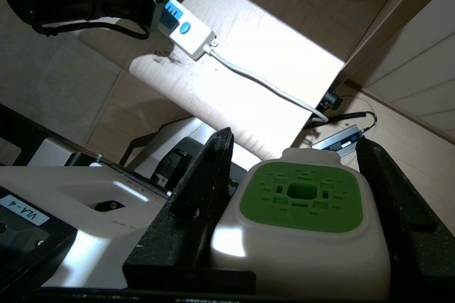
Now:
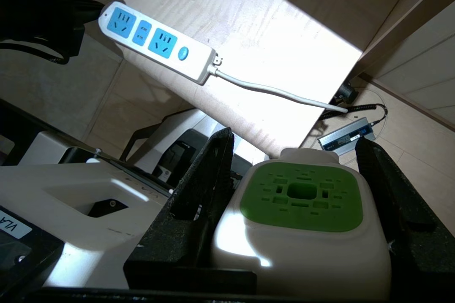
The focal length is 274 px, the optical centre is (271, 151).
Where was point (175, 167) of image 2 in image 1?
[171, 174]
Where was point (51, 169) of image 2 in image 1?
[59, 170]
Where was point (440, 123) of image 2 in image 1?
[427, 129]
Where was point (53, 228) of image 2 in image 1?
[67, 218]
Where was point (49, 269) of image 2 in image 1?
[64, 252]
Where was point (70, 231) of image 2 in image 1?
[81, 222]
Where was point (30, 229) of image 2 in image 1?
[48, 218]
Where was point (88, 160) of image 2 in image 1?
[91, 164]
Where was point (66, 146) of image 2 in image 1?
[70, 151]
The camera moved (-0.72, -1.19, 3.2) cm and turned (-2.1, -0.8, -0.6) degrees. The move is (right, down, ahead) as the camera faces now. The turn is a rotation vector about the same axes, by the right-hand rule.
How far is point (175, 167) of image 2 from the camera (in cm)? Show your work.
Match in image 1: (171, 174)
Lens distortion: small
With the camera's turn undone = (171, 174) rotated by (2.1, 0.8, 0.6) degrees = (175, 163)
Parallax in y = 163 - 167 = -4 px, too small to triangulate
Depth by eye ≈ 91.1 cm
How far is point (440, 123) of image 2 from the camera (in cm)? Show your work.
Match in image 1: (427, 129)
Lens distortion: small
With the camera's turn undone = (427, 129) rotated by (2.1, 0.8, 0.6) degrees = (433, 120)
Parallax in x = 433 - 440 = -7 px, too small to triangulate
Depth by eye ≈ 108.3 cm
